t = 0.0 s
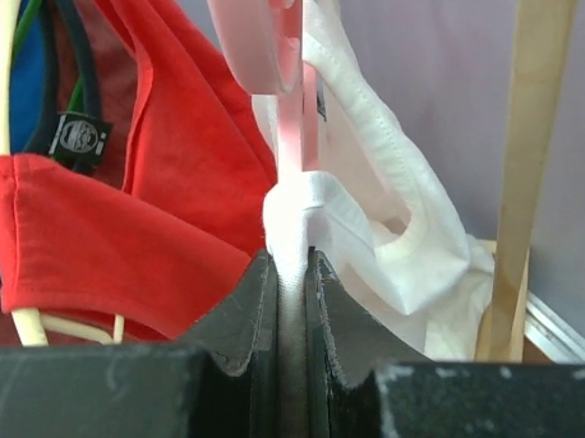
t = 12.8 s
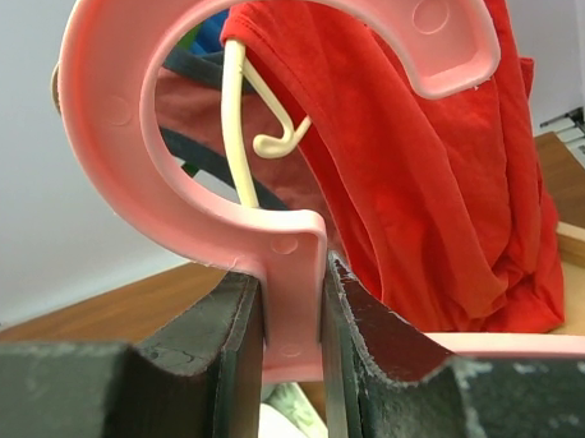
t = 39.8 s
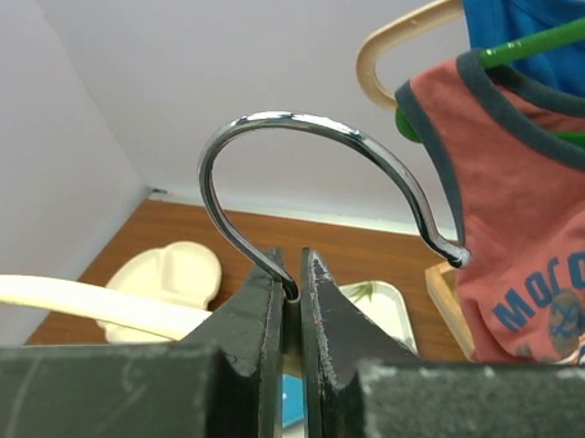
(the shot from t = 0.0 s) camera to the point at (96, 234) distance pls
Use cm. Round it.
25 cm

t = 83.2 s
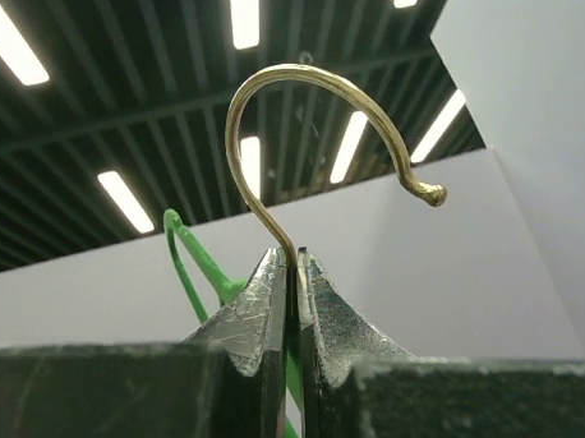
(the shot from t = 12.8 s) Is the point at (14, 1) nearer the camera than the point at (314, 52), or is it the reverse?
the point at (314, 52)

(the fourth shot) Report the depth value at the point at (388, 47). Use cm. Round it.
272 cm

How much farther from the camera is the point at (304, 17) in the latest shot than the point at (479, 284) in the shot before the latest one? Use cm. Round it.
188 cm

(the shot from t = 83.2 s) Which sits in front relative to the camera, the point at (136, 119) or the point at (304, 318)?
the point at (304, 318)

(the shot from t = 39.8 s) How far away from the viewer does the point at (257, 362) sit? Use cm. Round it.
7 cm

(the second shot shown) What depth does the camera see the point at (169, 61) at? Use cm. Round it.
31 cm

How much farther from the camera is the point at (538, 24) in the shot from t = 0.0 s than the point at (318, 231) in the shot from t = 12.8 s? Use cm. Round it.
5 cm

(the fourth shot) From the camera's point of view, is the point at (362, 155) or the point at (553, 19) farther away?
the point at (362, 155)

